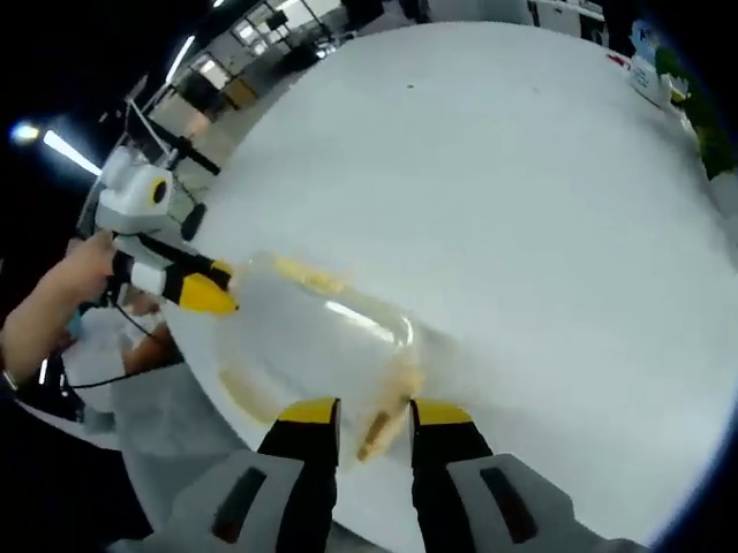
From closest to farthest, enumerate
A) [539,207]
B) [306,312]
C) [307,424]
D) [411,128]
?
1. [307,424]
2. [539,207]
3. [306,312]
4. [411,128]

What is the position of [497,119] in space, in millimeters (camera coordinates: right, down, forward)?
(157, -209, 227)

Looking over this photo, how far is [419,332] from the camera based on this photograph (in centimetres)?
19.4

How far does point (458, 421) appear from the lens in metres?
0.083

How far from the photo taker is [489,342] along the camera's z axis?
16.9cm

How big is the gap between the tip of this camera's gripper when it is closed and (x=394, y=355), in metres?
0.069

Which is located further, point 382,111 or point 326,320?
point 382,111

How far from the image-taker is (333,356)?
218 mm

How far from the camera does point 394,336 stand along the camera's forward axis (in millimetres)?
201

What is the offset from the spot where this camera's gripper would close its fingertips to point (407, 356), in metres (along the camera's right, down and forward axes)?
(0.017, 0.004, 0.064)

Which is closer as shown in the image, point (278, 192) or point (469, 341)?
point (469, 341)

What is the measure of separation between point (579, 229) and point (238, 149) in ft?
2.475

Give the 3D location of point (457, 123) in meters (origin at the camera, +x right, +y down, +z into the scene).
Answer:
(0.107, -0.204, 0.248)

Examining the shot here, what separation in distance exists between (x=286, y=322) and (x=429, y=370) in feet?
0.522

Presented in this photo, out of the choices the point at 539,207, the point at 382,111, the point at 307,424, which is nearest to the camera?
the point at 307,424

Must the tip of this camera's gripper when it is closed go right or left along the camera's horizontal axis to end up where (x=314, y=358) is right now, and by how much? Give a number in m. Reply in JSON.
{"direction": "left", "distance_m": 0.069}

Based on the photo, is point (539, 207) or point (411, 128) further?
point (411, 128)

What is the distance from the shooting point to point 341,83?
16.68 inches

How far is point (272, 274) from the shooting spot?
0.285m

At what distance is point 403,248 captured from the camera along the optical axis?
8.83 inches

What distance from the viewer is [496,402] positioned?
0.498 feet

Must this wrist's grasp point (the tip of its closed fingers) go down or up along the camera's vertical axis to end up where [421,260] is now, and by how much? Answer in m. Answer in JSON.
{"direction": "up", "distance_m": 0.076}

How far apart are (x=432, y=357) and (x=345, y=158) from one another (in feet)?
0.898

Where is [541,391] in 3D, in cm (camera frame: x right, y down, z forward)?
(12.7, 8.1, 13.9)

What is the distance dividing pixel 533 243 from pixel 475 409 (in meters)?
0.144

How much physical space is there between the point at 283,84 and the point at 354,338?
449.7 centimetres

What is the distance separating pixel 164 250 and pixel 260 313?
14.0 centimetres
